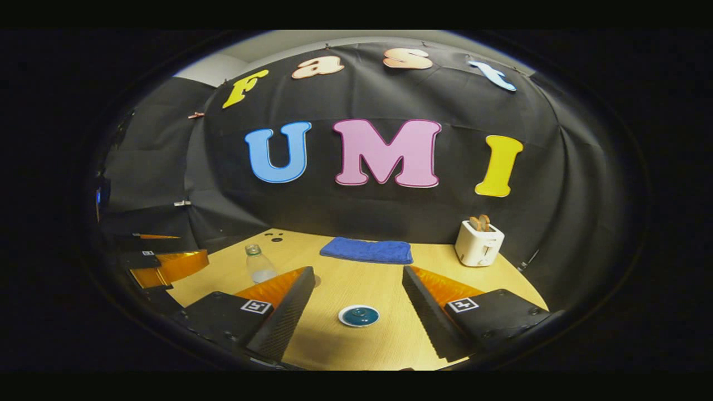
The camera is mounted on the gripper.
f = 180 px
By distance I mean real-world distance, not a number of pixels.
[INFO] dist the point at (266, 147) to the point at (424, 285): 847 millimetres.
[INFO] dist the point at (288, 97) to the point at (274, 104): 85 millimetres.
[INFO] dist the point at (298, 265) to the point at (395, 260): 359 millimetres.
